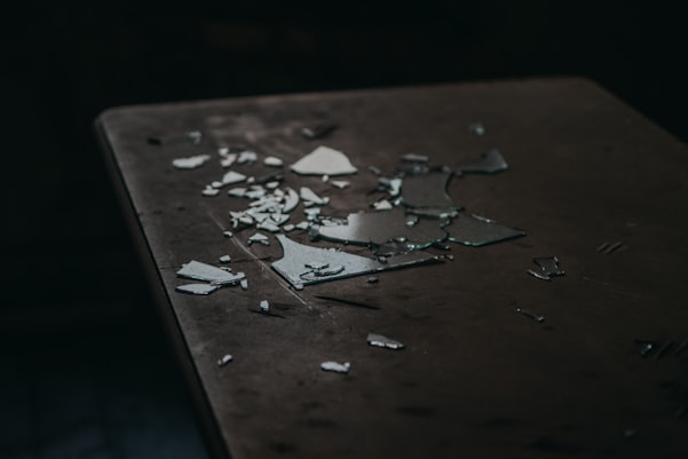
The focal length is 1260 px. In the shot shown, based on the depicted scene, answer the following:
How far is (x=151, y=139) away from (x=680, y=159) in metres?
0.82

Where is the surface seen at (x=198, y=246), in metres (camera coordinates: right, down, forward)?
(-0.18, 0.02, 1.59)

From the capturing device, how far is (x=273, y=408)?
1.22 m

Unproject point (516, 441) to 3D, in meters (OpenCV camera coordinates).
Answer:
(0.16, 0.20, 1.17)

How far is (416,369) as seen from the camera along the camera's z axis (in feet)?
4.27

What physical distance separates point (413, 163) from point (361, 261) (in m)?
0.39

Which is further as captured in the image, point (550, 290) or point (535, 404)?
point (550, 290)

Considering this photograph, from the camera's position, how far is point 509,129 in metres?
2.07

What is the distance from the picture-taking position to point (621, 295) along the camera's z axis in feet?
4.79

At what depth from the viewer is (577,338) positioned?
4.46 feet

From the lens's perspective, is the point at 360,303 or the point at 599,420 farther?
the point at 360,303

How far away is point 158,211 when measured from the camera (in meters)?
1.71

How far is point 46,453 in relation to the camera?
2.53 metres

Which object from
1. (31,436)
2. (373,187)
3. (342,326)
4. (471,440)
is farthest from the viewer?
(31,436)

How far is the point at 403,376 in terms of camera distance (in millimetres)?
1286

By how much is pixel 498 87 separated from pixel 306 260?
0.89 metres

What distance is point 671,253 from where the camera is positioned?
1.57m

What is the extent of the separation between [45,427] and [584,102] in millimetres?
1294

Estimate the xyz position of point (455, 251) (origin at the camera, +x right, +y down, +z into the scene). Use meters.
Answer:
(0.14, 0.03, 1.59)

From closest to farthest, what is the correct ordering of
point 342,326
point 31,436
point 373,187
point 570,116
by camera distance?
point 342,326, point 373,187, point 570,116, point 31,436

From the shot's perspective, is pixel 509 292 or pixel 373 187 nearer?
pixel 509 292

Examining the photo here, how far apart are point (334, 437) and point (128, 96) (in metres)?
1.90

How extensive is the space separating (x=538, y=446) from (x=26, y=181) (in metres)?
2.02
